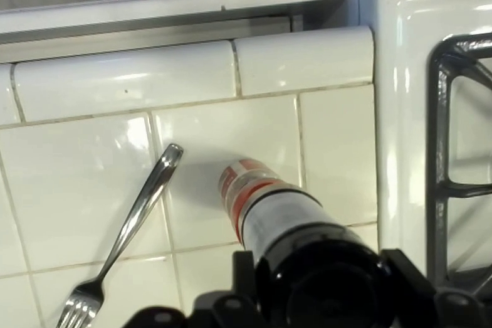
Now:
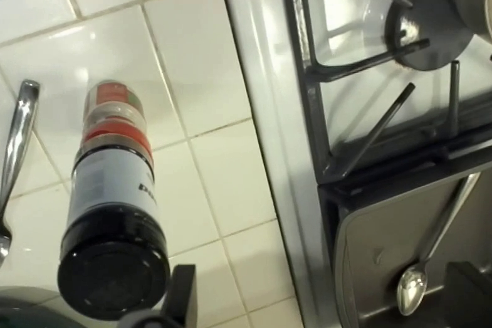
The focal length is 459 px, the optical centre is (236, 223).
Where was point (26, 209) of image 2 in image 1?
[127, 275]
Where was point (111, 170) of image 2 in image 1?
[302, 205]
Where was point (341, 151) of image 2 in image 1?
[456, 278]
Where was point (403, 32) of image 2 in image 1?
out of view
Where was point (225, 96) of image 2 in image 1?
[355, 195]
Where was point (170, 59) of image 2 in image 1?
[310, 149]
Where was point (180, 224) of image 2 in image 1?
hidden
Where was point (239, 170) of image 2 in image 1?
hidden
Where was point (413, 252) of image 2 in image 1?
out of view
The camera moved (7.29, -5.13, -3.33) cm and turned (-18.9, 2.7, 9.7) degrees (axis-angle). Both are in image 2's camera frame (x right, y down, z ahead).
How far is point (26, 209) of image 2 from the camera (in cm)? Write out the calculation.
In image 1: (127, 275)
Lens distortion: small
With the camera's turn undone = (127, 275) rotated by (18.9, -2.7, -9.7) degrees = (100, 142)
Disparity in x = 100 - 26 = 74 px
Pixels from centre = 100 - 236 = -136 px
Depth = (focal length × move right - pixels from centre × move ahead) / disparity = (459 × 7.29 - (-136) × (-3.33)) / 74 = (3346.11 - 452.88) / 74 = 2893.23 / 74 = 39.1 cm
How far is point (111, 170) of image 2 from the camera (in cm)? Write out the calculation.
In image 1: (302, 205)
Lens distortion: small
With the camera's turn undone = (302, 205) rotated by (18.9, -2.7, -9.7) degrees = (266, 37)
Disparity in x = 266 - 111 = 155 px
Pixels from centre = 266 - 236 = 30 px
Depth = (focal length × move right - pixels from centre × move ahead) / disparity = (459 × 7.29 - 30 × (-3.33)) / 155 = (3346.11 - (-99.9)) / 155 = 3446.01 / 155 = 22.2 cm
